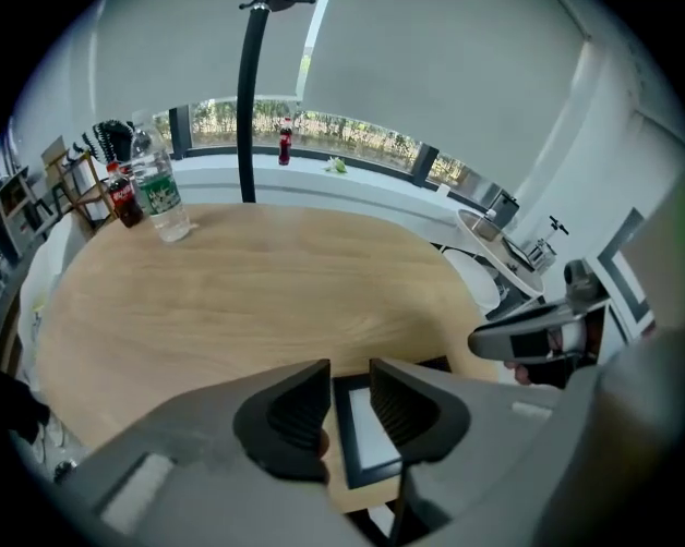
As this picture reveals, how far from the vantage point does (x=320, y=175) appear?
0.73 metres

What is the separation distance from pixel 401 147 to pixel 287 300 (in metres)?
1.22

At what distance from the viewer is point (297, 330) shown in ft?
0.56

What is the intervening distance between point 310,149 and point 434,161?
84.3 cm

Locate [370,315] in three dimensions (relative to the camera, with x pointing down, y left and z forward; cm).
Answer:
(5.3, -3.5, 20.3)

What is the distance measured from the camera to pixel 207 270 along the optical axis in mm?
190

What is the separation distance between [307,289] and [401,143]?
1.19 m

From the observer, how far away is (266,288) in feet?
0.64

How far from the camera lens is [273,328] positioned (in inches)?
6.52

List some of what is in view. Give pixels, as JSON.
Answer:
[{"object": "windows", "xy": [320, 131]}]

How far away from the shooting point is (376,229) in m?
0.34

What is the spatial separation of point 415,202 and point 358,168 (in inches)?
16.59

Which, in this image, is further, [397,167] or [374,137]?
[397,167]

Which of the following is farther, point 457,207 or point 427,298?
point 457,207

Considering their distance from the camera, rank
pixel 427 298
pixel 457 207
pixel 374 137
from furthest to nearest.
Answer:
pixel 457 207, pixel 374 137, pixel 427 298

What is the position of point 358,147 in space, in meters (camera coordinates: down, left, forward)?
(-0.825, -0.102, 0.919)

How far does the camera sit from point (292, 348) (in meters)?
0.16

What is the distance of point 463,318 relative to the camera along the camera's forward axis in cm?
23.3
